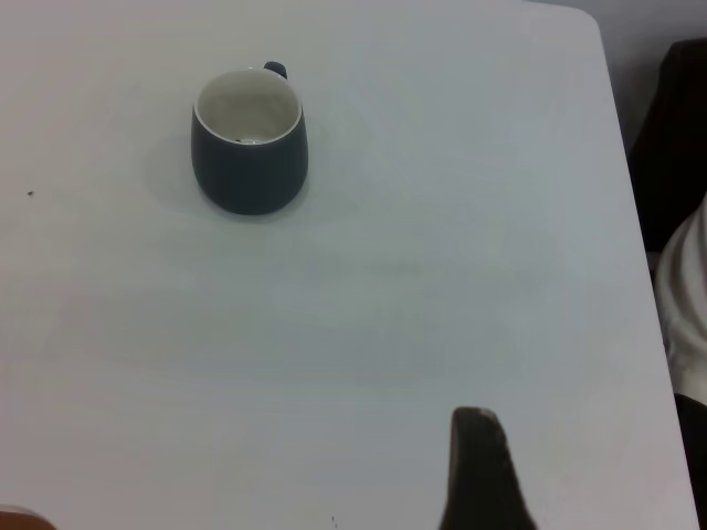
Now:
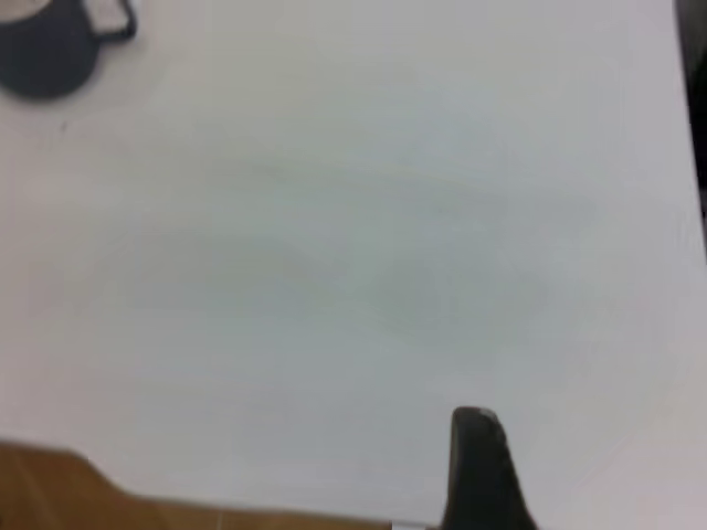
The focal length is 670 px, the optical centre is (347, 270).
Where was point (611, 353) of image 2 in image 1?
[570, 404]
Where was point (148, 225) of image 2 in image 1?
[113, 285]
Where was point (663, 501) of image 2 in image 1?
out of view
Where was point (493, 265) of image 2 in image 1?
[453, 320]
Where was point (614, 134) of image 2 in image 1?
[563, 196]
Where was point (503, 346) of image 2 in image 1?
[465, 398]
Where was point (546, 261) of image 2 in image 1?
[504, 315]
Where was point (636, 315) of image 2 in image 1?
[592, 366]
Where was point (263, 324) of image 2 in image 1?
[228, 381]
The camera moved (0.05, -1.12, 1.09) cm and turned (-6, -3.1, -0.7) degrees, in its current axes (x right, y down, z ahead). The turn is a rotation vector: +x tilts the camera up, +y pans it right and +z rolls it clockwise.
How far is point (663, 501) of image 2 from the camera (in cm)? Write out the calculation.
Same point in image 1: out of view, so can't triangulate
Estimated depth: about 44.2 cm
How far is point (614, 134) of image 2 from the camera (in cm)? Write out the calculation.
Same point in image 1: (563, 196)
Lens distortion: small
Without the rotation = (563, 196) rotated by (6, 3.1, 0.7) degrees = (609, 125)
Parallax in y = 125 - 134 = -9 px, too small to triangulate
Estimated depth: about 55.8 cm
